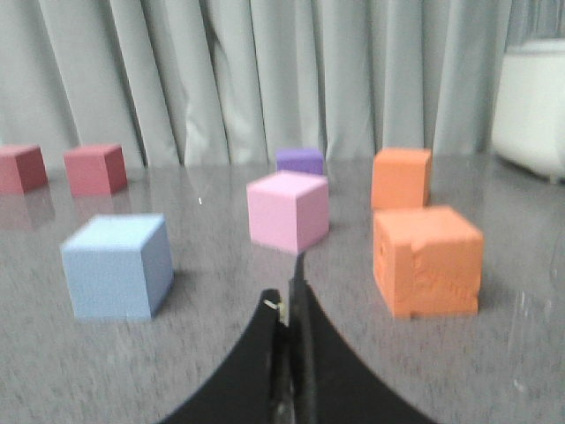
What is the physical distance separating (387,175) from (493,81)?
368 millimetres

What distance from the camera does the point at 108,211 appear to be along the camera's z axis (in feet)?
1.87

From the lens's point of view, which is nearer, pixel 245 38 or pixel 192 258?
pixel 192 258

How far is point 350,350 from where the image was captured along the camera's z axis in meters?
0.08

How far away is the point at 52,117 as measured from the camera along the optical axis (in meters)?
0.76

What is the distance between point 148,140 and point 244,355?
2.411ft

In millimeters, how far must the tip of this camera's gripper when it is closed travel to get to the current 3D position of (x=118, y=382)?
203

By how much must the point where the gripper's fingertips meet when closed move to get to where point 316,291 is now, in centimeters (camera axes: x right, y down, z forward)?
(2.8, 4.3, 24.5)

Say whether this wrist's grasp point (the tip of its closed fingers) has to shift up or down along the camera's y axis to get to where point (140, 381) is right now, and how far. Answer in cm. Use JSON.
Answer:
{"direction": "down", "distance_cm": 8.0}

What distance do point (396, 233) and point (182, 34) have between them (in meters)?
0.55

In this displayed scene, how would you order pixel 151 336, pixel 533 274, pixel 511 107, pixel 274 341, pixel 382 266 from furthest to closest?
pixel 511 107, pixel 533 274, pixel 382 266, pixel 151 336, pixel 274 341

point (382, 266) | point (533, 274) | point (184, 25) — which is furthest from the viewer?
point (184, 25)

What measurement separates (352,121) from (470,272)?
0.48 metres

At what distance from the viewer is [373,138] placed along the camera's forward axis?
77.1 cm

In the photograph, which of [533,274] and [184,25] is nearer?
[533,274]

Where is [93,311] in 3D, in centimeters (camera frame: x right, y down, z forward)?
(-14.3, 8.4, 33.7)

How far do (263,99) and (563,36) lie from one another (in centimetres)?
46.7

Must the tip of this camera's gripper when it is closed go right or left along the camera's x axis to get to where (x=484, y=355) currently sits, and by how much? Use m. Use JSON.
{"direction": "right", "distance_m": 0.128}

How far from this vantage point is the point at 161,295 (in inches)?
14.14

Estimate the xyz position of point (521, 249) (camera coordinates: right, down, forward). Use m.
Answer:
(0.231, 0.046, 0.420)

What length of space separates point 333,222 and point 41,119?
1.863ft

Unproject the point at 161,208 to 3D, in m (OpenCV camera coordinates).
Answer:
(-0.155, 0.009, 0.570)

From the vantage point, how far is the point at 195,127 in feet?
2.50

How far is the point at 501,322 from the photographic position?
0.31 m

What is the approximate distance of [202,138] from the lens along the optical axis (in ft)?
2.52

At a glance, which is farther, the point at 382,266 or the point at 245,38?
the point at 245,38

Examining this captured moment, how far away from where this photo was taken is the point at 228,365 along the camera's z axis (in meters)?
0.08
